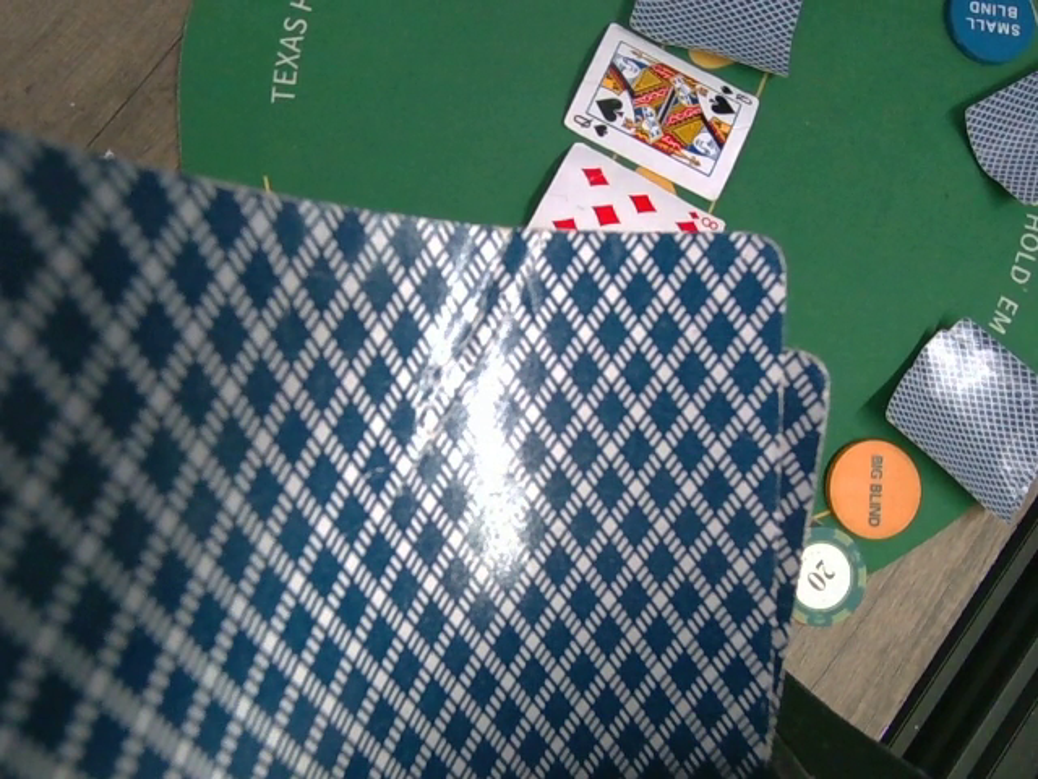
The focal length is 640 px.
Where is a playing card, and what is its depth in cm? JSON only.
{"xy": [643, 104], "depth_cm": 31.0}
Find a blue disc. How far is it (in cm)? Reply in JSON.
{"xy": [993, 33], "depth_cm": 33.6}
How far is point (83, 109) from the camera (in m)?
0.288
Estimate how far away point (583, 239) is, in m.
0.057
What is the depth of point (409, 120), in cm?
30.3
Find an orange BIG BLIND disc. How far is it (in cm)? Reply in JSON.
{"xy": [873, 486], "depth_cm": 31.0}
